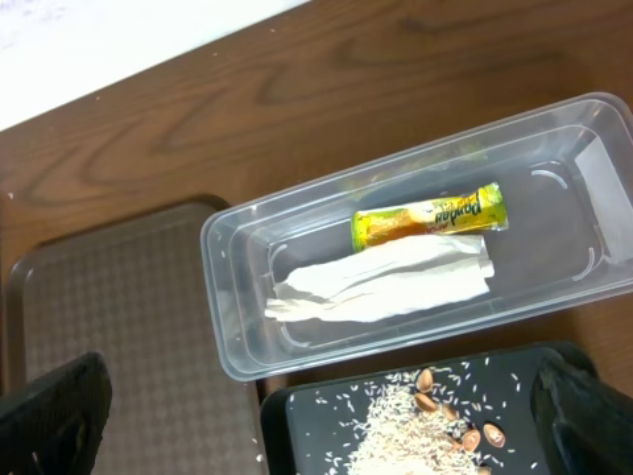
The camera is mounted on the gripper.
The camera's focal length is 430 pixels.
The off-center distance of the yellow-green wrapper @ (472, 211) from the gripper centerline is 13.2 cm to the right.
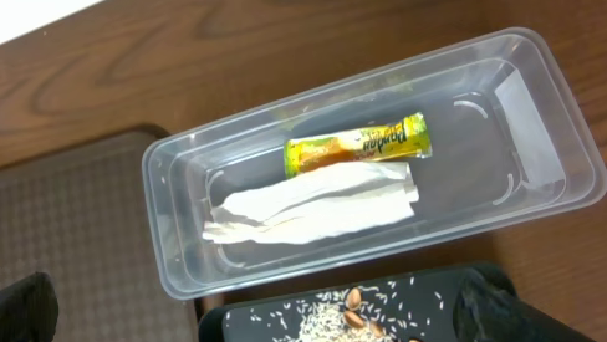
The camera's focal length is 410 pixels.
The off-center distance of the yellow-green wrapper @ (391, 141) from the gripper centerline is 12.5 cm to the right.
